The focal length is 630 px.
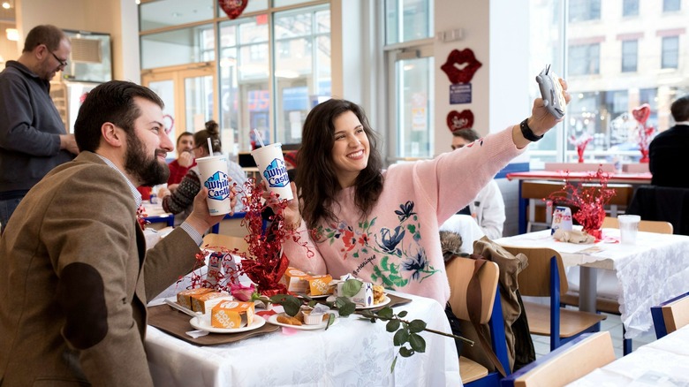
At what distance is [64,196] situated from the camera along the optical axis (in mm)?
1292

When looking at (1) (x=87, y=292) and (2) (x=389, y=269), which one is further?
(2) (x=389, y=269)

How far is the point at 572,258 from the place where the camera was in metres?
3.02

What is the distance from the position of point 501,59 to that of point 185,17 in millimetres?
5797

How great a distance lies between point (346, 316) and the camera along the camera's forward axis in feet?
5.24

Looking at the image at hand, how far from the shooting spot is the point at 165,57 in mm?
11086

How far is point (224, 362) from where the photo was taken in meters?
1.31

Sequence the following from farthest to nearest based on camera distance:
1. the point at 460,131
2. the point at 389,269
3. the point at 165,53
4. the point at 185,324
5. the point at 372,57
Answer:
the point at 165,53
the point at 372,57
the point at 460,131
the point at 389,269
the point at 185,324

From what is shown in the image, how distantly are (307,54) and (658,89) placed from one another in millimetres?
4710

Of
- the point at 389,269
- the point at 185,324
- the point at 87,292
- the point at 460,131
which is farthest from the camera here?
the point at 460,131

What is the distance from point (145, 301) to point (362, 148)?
104 centimetres

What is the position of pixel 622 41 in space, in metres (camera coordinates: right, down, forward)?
(3.20, -1.75, 7.25)

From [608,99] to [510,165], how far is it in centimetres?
137

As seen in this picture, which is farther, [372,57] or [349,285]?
[372,57]

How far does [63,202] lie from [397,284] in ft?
3.77

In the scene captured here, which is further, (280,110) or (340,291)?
(280,110)

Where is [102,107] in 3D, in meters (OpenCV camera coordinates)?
(-0.59, -0.21, 1.54)

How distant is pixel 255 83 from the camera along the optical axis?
9938 mm

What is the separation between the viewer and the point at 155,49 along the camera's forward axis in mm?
11219

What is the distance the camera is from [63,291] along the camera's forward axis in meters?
1.21

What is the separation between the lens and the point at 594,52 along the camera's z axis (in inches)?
296

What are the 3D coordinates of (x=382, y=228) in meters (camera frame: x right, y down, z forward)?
(0.13, 0.12, 2.14)

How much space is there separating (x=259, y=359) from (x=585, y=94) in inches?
280
